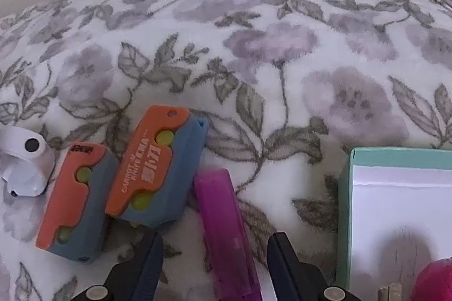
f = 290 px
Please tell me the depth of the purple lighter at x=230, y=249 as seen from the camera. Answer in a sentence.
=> Measured from the camera, the purple lighter at x=230, y=249 is 13.3 centimeters away.
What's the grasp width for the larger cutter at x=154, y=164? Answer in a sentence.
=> Width-wise, the larger cutter at x=154, y=164 comes in at 4.1 centimeters.
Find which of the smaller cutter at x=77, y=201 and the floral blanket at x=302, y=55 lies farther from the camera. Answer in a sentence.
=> Measured from the camera, the farther of the smaller cutter at x=77, y=201 and the floral blanket at x=302, y=55 is the floral blanket.
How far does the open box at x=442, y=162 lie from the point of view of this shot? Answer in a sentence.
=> Relative to the camera, the open box at x=442, y=162 sits at a depth of 11.6 centimeters.
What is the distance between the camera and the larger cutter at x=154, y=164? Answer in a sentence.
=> From where the picture was taken, the larger cutter at x=154, y=164 is about 14.9 centimeters away.
